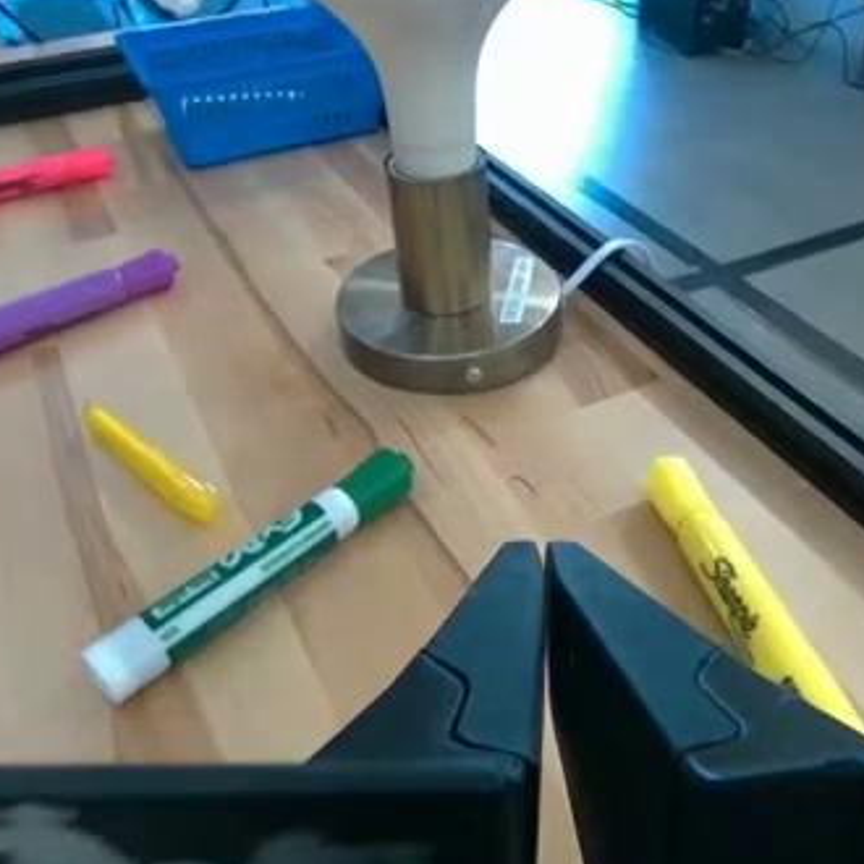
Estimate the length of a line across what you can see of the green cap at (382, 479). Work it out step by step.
Physical size ≈ 2.4 cm
Edges: (352, 500), (409, 462)
Apparent size = √((409 - 352)² + (500 - 462)²) = 69 px
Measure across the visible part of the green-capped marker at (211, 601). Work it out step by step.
Physical size ≈ 12.0 cm
Edges: (95, 681), (413, 465)
Apparent size = √((413 - 95)² + (681 - 465)²) = 384 px
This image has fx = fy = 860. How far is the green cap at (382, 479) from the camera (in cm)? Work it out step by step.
Distance = focal length × physical size / apparent size = 860 × 2.4 / 69 = 29.9 cm
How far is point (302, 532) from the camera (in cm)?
27.3
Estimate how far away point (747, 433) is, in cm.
32.8
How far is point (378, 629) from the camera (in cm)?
26.4
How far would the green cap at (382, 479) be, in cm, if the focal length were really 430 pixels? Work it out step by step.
Distance = focal length × physical size / apparent size = 430 × 2.4 / 69 = 15.0 cm
